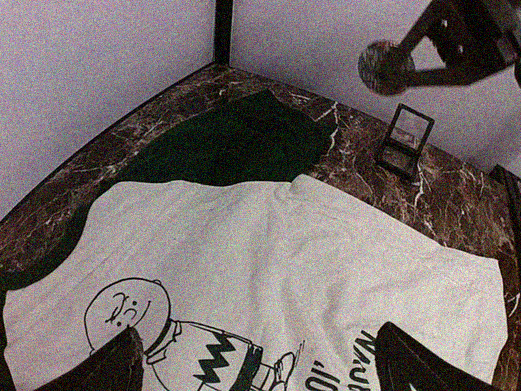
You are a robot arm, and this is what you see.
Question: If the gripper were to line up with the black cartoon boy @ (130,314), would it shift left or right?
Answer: Left, judging by the image.

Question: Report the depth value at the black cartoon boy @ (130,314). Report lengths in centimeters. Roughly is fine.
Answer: I'd say 23 centimetres.

